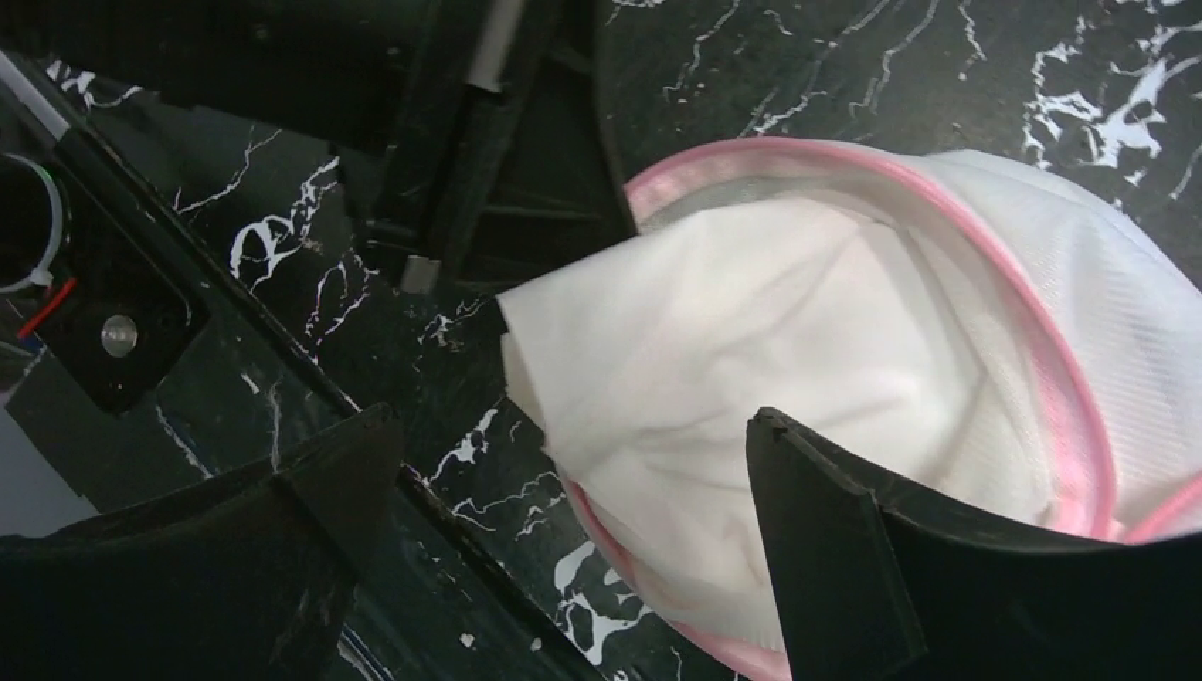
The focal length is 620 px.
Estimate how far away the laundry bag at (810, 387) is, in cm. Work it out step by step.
Physical span ≈ 17.4 cm
Opposite edges: (563, 478), (1166, 258)
Span in the image = sqrt((1166 - 563)^2 + (478 - 258)^2) = 642 px
Depth = focal length * physical span / span in the image = 620 * 17.4 / 642 = 16.8 cm
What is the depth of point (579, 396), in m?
0.165
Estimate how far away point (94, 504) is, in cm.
29.1
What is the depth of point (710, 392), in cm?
17.3
